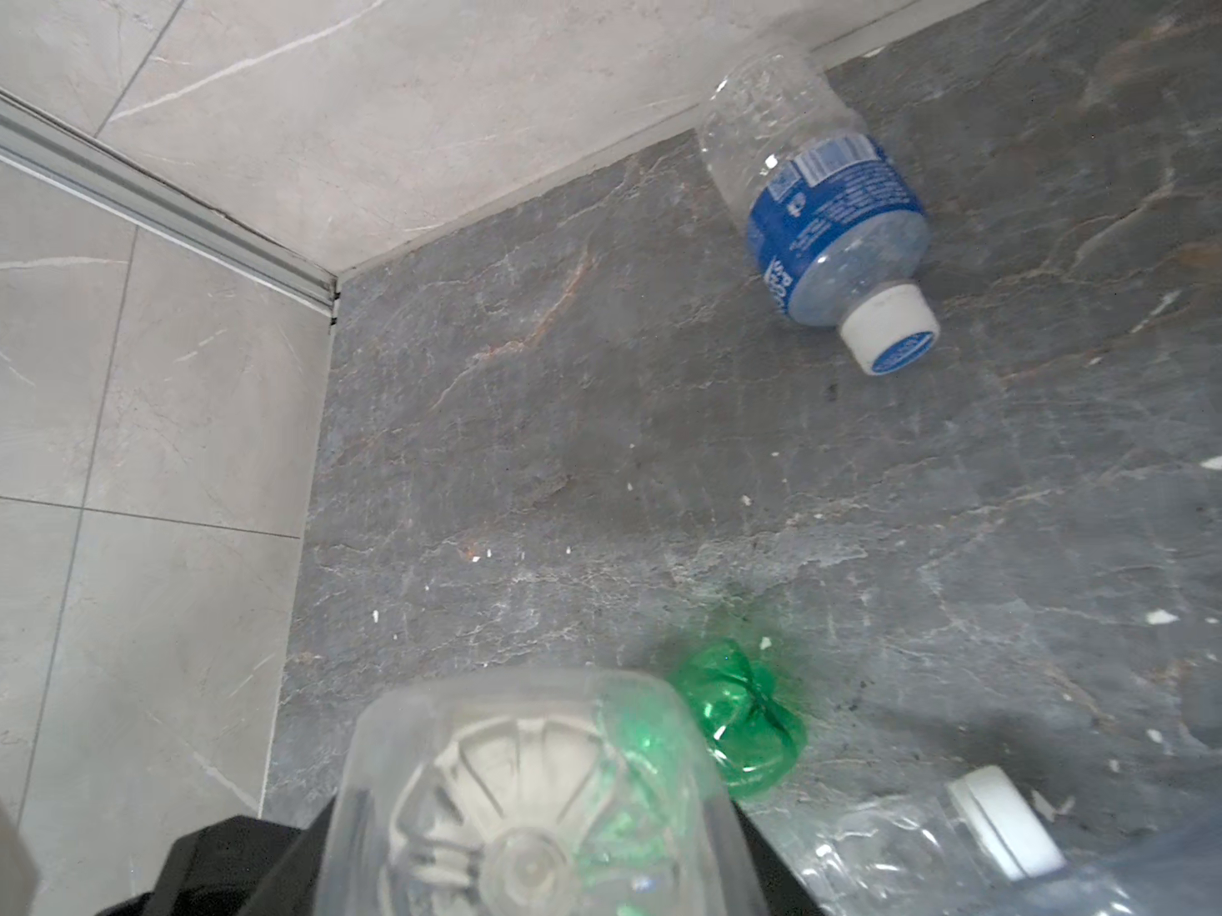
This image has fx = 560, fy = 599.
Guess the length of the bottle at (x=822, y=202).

approximately 6.3 in

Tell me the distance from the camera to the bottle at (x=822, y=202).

approximately 9.2 in

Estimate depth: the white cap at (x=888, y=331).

approximately 9.0 in

